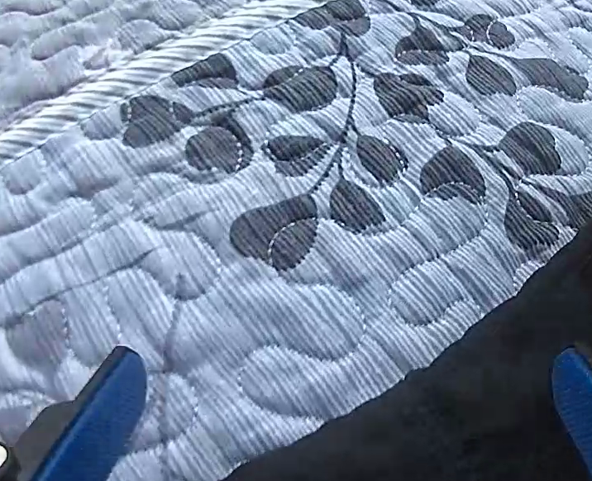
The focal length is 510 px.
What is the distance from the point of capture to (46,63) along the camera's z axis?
0.172m

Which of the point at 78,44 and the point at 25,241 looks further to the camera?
the point at 78,44

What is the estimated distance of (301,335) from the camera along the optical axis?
0.455 ft

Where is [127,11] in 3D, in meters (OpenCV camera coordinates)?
(-0.070, -0.090, 0.181)

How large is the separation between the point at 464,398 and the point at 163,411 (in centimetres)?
8.0

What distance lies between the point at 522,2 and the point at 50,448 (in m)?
0.225

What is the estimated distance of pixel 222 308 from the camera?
0.141 m

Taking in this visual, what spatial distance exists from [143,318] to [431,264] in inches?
3.37

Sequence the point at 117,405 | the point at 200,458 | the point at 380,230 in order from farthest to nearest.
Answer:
1. the point at 380,230
2. the point at 200,458
3. the point at 117,405

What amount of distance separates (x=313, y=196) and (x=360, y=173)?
0.67 inches

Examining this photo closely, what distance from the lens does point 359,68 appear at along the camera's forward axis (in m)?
0.172

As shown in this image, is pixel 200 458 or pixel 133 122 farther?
pixel 133 122

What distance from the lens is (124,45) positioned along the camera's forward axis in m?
0.175

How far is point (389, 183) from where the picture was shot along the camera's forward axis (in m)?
0.155

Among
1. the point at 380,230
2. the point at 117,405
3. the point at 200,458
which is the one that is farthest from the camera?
the point at 380,230

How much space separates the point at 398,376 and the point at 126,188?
0.100m

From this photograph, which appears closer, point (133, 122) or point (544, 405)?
point (544, 405)

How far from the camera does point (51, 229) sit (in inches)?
5.87

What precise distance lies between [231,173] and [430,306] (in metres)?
0.073

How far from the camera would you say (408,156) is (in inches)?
6.23

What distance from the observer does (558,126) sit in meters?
0.162

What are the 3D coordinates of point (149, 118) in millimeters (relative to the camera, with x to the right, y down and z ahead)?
(-50, -40, 163)

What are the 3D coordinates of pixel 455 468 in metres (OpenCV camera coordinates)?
(0.037, 0.056, 0.110)
